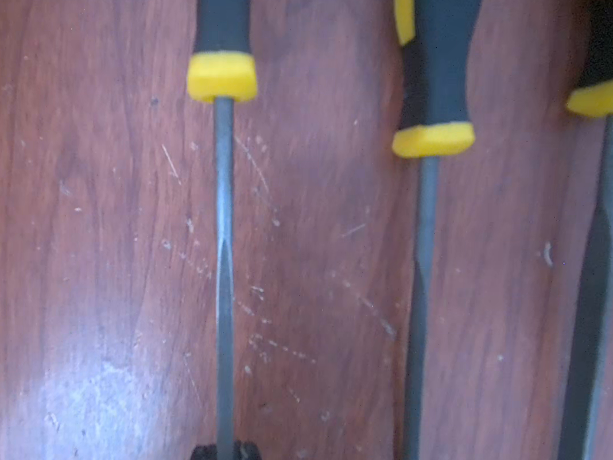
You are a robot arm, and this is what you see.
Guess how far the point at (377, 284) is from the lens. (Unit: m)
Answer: I'd say 0.103 meters.
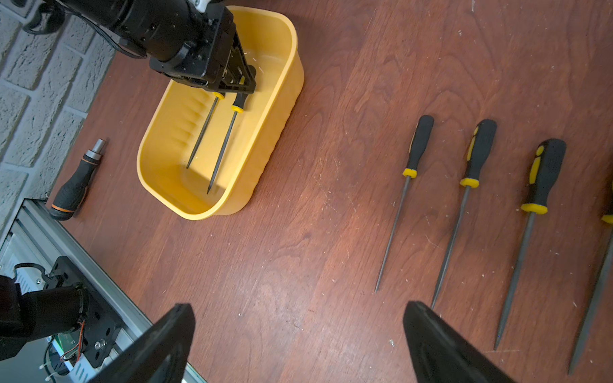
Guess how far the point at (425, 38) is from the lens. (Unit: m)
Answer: I'd say 0.264 meters.
